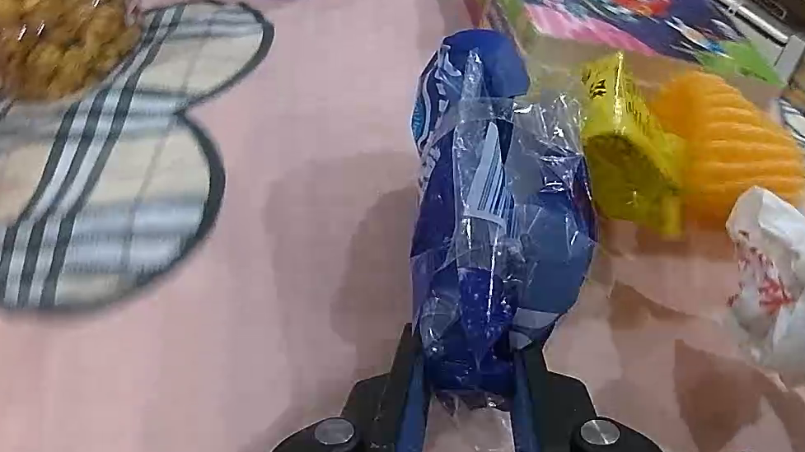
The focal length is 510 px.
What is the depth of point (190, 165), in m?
0.166
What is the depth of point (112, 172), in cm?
15.5
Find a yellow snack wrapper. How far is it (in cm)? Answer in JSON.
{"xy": [632, 156], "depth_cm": 15.3}
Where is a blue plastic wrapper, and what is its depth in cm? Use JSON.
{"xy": [503, 230], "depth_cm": 11.3}
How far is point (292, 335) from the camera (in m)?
0.136
